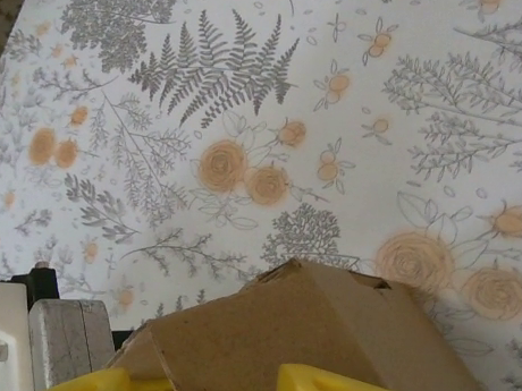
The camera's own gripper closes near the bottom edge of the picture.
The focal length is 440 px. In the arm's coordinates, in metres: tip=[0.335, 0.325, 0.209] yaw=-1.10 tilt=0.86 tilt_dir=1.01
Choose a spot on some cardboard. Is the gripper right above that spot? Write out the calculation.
Cardboard: pixel (341, 321)
Where the gripper would land: (209, 386)
Offset right in the picture ≈ 0.021 m
Offset up in the picture ≈ 0.014 m
Picture right, in the arm's axes = (cos(yaw), sin(yaw)) = (cos(-1.10), sin(-1.10)) = (0.454, -0.891)
Picture up, in the arm's axes = (-sin(yaw), cos(yaw)) = (0.891, 0.454)
Move = offset right × picture right + offset up × picture up = 0.021 × (0.454, -0.891) + 0.014 × (0.891, 0.454) = (0.022, -0.012) m
Goal = tip + move = (0.335, 0.325) + (0.022, -0.012) = (0.357, 0.313) m
Distance to move = √(0.022² + (-0.012)²) = 0.025 m
Lined up (within 0.02 m)? 0.025 ≥ 0.02, so no
